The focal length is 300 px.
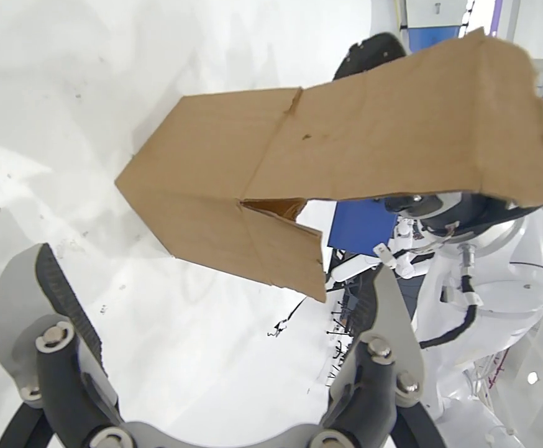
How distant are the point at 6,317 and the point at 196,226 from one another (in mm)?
103

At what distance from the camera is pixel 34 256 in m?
0.08

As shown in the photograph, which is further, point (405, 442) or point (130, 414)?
point (130, 414)

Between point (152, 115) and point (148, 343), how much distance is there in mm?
163

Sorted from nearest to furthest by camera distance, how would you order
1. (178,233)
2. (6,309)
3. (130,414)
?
(6,309), (178,233), (130,414)

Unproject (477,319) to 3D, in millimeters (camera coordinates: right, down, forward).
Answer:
(196, 90, 301)

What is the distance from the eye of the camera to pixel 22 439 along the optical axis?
59mm

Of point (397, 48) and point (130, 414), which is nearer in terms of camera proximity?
point (130, 414)

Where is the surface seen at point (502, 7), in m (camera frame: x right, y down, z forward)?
(3.715, -3.483, 5.312)

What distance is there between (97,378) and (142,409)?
0.652ft

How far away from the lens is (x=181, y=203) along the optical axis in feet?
0.49

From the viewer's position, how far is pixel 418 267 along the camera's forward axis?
7.513 feet

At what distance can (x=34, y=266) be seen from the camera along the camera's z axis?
7.9cm

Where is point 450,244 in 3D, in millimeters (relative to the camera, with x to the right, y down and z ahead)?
(154, 18, 282)

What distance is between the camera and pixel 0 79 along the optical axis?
0.10 meters

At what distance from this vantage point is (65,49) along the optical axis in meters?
0.12

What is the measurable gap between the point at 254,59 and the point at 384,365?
0.883 ft

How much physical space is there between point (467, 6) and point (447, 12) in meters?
0.27

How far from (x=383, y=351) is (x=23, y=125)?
158mm

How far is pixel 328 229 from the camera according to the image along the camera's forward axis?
28.37 inches

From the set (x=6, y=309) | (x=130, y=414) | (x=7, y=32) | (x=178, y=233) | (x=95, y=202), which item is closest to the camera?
(x=6, y=309)

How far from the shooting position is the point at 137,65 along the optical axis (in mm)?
161

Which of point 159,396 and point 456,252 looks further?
point 456,252
